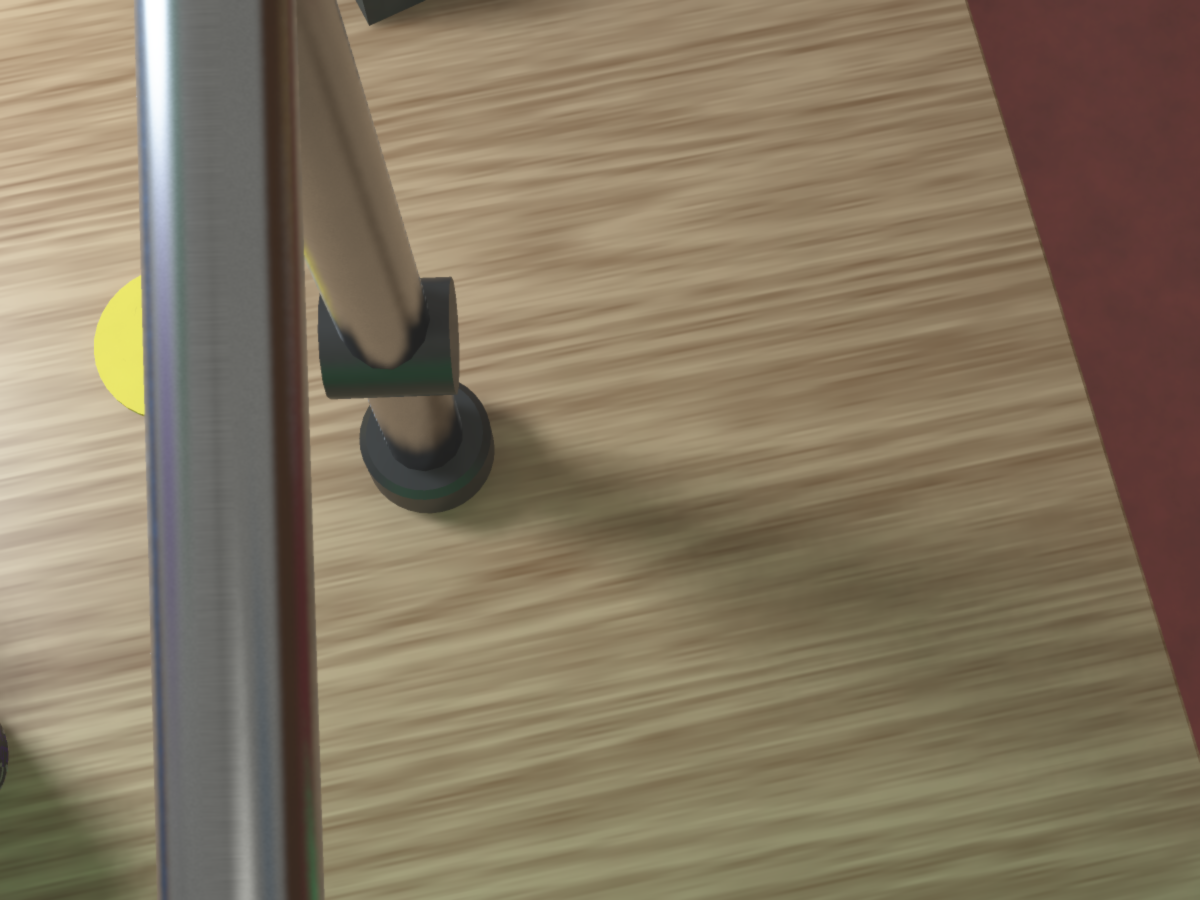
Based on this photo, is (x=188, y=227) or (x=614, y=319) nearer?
(x=188, y=227)

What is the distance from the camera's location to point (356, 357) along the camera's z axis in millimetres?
789

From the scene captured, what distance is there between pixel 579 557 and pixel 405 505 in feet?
0.32

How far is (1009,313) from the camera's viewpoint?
3.290ft

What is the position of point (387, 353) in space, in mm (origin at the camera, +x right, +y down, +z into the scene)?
(-90, -41, 773)

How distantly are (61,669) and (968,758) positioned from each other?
47.4 cm

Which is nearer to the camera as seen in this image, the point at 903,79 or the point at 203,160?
the point at 203,160

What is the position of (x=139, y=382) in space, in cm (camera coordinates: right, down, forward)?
(-25.2, -3.7, 99.3)

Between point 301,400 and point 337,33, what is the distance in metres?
0.14

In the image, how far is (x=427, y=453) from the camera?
91.8 centimetres

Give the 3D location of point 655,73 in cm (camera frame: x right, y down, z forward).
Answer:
(3.2, -21.8, 104.9)

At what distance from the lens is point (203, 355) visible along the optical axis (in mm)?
433

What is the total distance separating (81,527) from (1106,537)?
547 mm

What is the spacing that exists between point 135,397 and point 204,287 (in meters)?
0.58

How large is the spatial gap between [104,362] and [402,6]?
27.0cm

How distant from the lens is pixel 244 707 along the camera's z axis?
1.405 ft

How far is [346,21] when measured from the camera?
106.2cm

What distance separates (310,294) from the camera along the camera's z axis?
3.319ft

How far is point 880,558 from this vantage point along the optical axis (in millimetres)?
963

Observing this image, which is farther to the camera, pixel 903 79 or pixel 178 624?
pixel 903 79

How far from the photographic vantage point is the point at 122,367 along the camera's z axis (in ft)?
3.27
